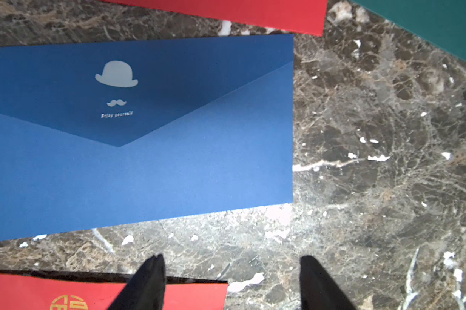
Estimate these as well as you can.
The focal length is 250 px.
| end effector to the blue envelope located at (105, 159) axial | 7.1cm. |
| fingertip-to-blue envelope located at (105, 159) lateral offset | Left 7.6cm. |
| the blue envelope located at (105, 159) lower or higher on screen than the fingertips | Higher. |
